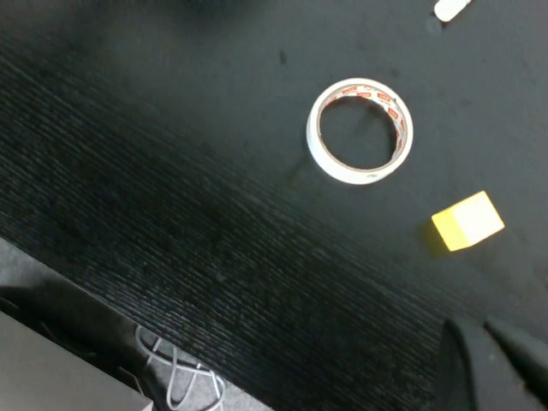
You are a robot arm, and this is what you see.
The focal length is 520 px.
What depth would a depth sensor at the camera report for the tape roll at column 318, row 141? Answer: ~17.6 inches.
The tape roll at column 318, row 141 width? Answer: ~3.8 inches.
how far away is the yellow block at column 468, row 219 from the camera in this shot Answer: ~17.3 inches.
